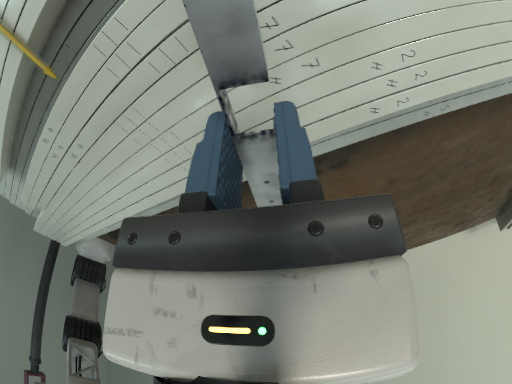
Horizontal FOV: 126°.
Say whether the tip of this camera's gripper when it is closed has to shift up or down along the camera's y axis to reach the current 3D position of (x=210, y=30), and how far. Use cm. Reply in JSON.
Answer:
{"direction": "up", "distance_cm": 2.6}

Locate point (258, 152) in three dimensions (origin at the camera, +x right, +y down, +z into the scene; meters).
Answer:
(0.001, -0.022, 0.128)

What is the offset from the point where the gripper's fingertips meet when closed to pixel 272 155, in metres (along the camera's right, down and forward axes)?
(0.009, 0.013, 0.002)

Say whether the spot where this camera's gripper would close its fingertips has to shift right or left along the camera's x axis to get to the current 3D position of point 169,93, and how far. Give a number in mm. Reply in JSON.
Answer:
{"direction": "left", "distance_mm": 66}

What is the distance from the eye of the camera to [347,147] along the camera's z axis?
315mm

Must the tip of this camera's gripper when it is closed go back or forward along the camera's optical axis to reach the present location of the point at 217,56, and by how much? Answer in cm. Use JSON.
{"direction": "back", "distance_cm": 4.7}

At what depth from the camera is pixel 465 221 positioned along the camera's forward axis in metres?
0.556

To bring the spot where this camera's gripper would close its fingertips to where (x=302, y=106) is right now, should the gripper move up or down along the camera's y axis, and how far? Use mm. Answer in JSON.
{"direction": "up", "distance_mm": 33}

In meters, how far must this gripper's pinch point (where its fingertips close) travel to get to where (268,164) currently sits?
0.021

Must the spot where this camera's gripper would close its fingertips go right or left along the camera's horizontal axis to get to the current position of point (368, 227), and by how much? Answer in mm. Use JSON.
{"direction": "right", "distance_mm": 31}

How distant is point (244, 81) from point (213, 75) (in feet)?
0.044

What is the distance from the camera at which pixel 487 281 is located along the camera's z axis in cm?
59.2

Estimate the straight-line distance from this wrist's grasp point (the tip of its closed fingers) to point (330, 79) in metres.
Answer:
0.073

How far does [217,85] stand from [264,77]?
20 millimetres

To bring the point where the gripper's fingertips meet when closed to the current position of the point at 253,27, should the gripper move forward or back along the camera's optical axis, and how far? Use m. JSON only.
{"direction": "back", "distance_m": 0.057}

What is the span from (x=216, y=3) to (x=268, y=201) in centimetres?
13.4

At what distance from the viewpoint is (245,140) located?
0.393ft

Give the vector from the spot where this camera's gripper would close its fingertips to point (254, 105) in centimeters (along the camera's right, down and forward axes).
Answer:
(-0.2, -3.2, 4.2)

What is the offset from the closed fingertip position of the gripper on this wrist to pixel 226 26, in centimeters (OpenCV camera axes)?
(-1.1, -2.7, -5.8)

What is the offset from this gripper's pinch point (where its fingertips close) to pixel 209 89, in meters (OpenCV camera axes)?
(-0.034, -0.041, 0.029)
